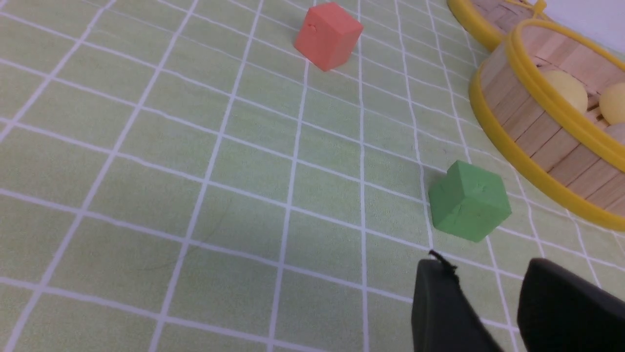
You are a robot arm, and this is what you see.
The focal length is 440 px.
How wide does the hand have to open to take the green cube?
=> roughly 5.4 centimeters
